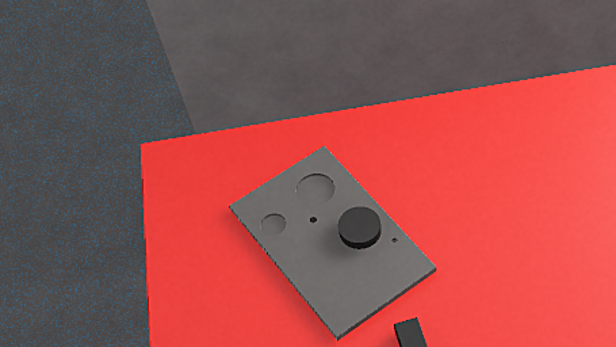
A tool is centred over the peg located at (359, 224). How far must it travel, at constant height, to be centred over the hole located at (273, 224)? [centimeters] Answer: 9
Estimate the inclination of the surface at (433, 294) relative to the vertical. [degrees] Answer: 90
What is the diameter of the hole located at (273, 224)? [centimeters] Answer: 3
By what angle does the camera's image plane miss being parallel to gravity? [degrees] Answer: 54
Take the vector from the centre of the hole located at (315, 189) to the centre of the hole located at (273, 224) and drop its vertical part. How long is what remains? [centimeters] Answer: 6
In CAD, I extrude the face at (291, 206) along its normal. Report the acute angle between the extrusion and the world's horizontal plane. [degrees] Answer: 89
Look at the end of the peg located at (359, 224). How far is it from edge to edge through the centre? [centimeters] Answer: 4
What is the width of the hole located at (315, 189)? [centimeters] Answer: 4
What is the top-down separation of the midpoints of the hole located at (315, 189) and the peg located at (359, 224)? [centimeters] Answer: 7
